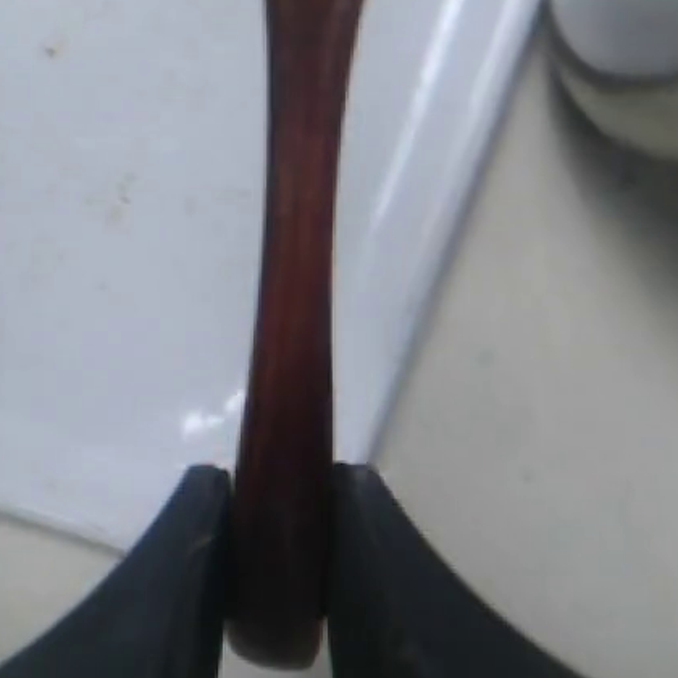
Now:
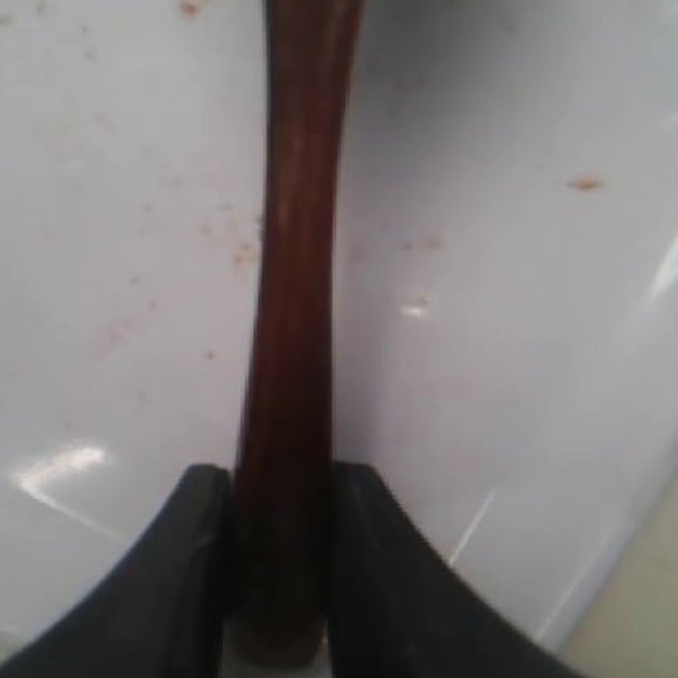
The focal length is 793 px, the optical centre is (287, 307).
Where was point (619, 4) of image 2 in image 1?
hidden
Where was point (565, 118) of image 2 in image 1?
hidden
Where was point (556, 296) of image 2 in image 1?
hidden
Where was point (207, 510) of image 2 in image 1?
on the gripper
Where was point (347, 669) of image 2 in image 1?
on the gripper
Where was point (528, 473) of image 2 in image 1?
hidden
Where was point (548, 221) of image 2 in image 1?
hidden
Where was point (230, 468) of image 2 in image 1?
on the gripper
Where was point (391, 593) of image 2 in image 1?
on the gripper
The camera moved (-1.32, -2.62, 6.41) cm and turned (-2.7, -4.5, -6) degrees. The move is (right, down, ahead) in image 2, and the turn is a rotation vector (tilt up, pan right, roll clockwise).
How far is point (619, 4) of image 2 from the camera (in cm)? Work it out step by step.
In image 1: hidden, so can't triangulate
Depth by eye ≈ 12.4 cm
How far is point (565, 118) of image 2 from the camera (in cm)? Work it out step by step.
In image 1: hidden, so can't triangulate
Depth by eye ≈ 12.6 cm
